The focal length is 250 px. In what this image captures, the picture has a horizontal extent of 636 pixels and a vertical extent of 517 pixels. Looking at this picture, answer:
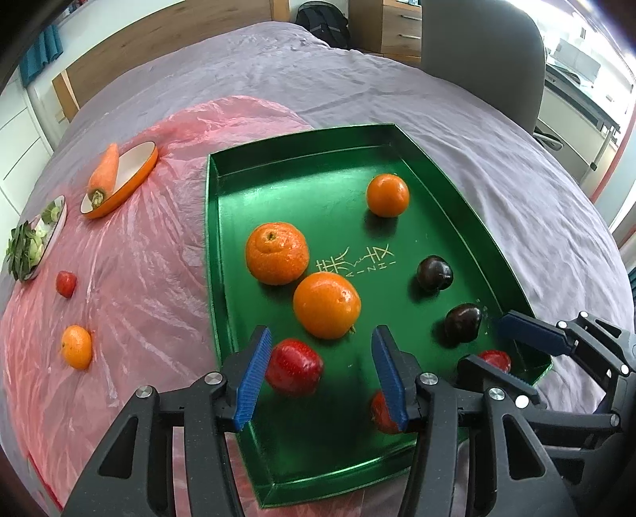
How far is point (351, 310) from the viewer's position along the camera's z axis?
0.14m

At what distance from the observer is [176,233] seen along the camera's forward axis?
8.04 inches

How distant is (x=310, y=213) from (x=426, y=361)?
15.5 centimetres

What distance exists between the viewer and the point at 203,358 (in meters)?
0.15

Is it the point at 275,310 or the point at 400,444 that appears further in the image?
the point at 275,310

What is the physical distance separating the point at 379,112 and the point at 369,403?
386 millimetres

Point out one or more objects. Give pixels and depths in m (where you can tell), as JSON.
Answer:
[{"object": "pink plastic sheet", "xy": [139, 278], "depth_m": 0.182}, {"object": "small orange", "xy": [76, 346]}]

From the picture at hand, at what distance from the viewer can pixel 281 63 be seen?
55.5 centimetres

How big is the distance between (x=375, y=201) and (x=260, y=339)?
144mm

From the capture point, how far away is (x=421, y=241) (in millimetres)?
199

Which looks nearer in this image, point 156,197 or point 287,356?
point 287,356

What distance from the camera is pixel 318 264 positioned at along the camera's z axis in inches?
7.41

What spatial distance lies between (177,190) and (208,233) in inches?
4.64

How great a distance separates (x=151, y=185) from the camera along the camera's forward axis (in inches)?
9.94

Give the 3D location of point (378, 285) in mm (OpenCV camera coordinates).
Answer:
(45, 13, 179)

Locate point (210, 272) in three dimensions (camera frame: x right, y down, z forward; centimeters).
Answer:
(-7.3, 0.2, 15.4)

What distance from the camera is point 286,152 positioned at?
0.808 feet

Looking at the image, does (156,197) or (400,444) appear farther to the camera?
(156,197)
